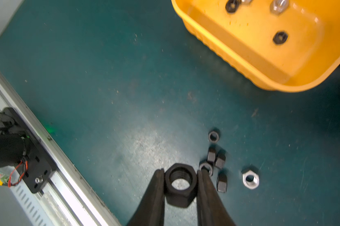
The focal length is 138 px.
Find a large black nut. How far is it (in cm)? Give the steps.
Location: (181, 199)
Opposite edges: (164, 185), (196, 185)
Apparent span = 196 − 164 = 32 px
Actual span ≈ 1.8 cm
Depth = focal length × actual span ÷ apparent span = 138 × 1.8 ÷ 32 = 7.8 cm
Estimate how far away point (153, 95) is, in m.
0.276
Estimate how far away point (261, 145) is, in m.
0.230
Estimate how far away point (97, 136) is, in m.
0.289
